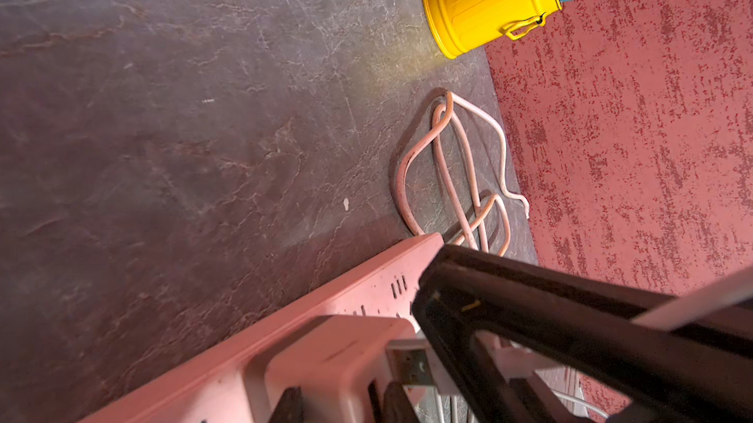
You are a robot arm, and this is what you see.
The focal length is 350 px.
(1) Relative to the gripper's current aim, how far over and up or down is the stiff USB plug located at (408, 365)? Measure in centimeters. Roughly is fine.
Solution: Slide 2 centimetres to the right and 0 centimetres up.
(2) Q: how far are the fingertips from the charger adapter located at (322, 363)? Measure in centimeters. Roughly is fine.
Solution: About 1 centimetre.
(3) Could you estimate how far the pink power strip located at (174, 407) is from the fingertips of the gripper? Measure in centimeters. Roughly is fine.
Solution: 5 centimetres.
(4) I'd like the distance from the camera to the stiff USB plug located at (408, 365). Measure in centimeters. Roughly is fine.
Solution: Estimated at 10 centimetres.
